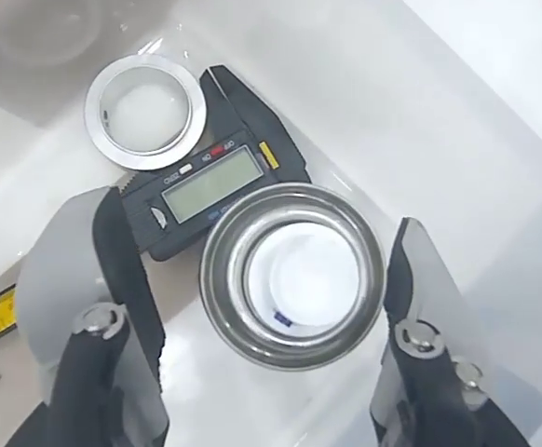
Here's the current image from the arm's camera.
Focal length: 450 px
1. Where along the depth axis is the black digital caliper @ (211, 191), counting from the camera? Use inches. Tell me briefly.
The z-distance from the camera to the black digital caliper @ (211, 191) is 7 inches.
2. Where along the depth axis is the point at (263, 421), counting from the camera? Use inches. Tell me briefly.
The z-distance from the camera to the point at (263, 421) is 8 inches.
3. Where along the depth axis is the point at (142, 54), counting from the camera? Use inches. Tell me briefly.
The z-distance from the camera to the point at (142, 54) is 7 inches.
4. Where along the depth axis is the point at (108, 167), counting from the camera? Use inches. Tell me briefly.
The z-distance from the camera to the point at (108, 167) is 8 inches.
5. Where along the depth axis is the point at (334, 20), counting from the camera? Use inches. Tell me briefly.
The z-distance from the camera to the point at (334, 20) is 5 inches.
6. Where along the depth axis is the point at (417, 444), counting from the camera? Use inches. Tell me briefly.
The z-distance from the camera to the point at (417, 444) is 3 inches.
